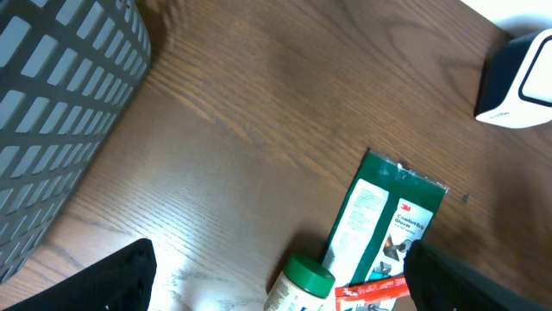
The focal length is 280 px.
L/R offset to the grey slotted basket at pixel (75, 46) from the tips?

Left 14 centimeters.

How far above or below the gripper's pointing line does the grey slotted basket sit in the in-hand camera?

Up 6 centimeters.

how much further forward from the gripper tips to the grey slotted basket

13 centimeters.

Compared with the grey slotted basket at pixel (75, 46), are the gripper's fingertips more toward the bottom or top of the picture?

Bottom.

